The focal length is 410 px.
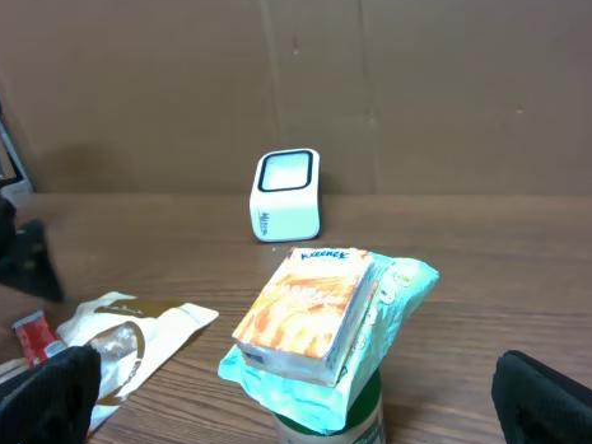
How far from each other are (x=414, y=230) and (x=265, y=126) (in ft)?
0.978

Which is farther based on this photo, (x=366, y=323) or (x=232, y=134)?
(x=232, y=134)

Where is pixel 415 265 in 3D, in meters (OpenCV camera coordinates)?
(0.075, 0.027, 0.257)

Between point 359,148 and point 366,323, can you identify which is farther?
point 359,148

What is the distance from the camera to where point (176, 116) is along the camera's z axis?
0.726 metres

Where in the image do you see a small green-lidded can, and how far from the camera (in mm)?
[364, 430], 221 mm

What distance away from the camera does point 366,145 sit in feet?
2.034

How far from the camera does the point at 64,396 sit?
0.083 m

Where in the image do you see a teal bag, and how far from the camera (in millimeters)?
(396, 314), 238 millimeters

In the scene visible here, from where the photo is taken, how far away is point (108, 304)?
0.475 metres

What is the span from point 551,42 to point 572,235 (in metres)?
0.227

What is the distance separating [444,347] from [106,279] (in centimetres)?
41.5

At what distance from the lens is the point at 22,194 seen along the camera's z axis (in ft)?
3.179

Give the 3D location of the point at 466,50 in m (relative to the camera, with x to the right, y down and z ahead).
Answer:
(0.214, -0.216, 0.512)

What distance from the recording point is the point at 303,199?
0.521m

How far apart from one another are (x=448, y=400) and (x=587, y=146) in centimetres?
40.3

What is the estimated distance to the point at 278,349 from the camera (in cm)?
19.6

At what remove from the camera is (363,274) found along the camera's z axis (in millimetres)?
223

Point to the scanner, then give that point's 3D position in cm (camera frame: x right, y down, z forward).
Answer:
[285, 194], at (-1.3, -3.6, 53.1)

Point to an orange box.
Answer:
[308,308]

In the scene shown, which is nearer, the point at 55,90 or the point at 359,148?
the point at 359,148
